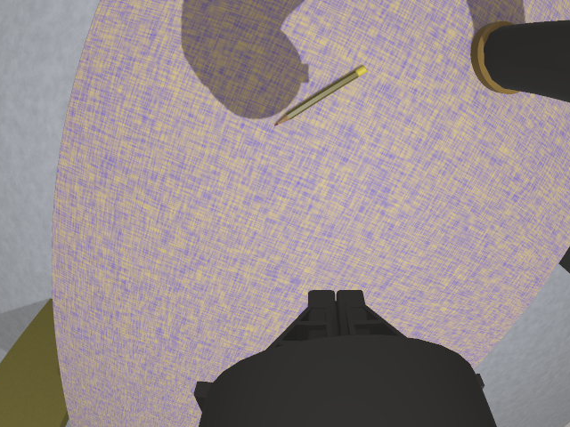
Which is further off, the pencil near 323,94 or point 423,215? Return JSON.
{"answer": "point 423,215"}
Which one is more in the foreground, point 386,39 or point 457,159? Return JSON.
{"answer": "point 386,39"}
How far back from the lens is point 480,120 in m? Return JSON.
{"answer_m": 0.346}
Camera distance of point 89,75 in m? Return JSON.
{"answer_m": 0.329}
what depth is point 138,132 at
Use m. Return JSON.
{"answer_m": 0.359}
